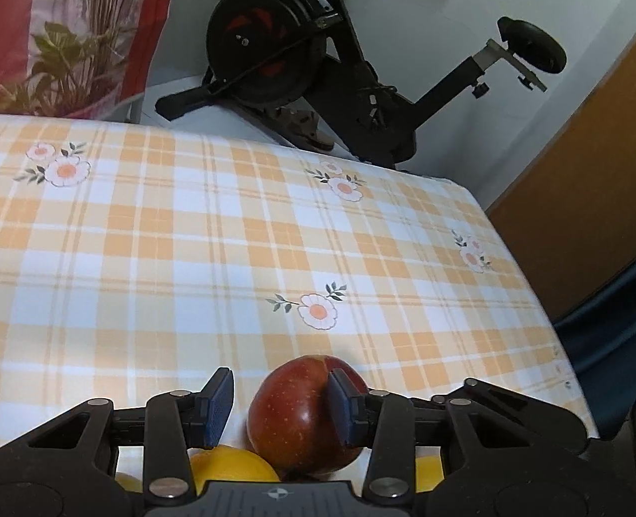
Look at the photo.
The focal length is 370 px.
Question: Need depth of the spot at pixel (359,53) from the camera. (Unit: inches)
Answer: ~38.9 inches

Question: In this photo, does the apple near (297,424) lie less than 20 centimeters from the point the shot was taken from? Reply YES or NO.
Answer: YES

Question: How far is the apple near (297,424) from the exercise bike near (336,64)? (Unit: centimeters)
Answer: ~113.2 centimeters

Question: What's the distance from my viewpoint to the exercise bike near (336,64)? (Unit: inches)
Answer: ~41.3 inches

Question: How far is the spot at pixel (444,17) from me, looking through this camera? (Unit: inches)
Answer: ~40.8 inches

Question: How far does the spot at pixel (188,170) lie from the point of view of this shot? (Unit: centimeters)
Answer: ~30.4 centimeters

